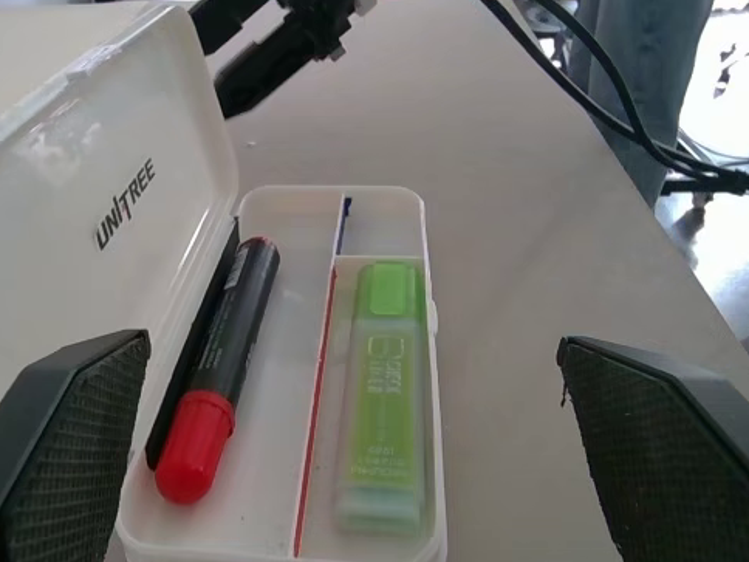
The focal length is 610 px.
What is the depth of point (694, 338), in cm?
23.3
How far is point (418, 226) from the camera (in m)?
0.290
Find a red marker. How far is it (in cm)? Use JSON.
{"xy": [201, 426], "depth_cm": 17.5}
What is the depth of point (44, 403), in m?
0.069
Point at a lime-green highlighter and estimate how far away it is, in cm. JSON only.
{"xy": [381, 452], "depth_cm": 17.1}
